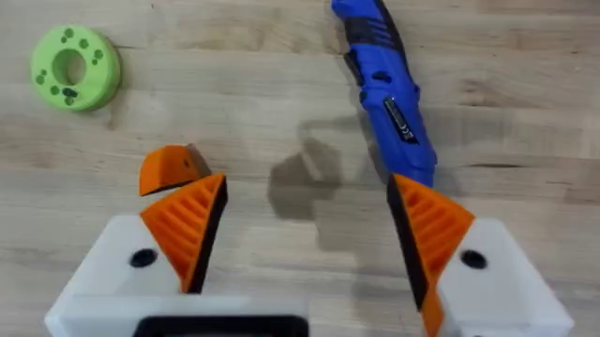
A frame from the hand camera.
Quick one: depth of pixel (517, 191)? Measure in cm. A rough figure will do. approx. 35 cm
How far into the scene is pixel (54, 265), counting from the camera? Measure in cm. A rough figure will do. approx. 39 cm
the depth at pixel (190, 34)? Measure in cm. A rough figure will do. approx. 37 cm
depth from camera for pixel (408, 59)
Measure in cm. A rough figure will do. approx. 35 cm
